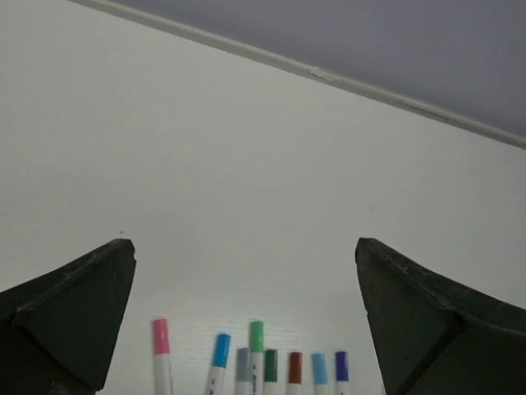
fingertip distance (the red cap seen at (295, 356)) ... 12 inches
the green cap seen at (255, 325) z-depth ... 16 inches
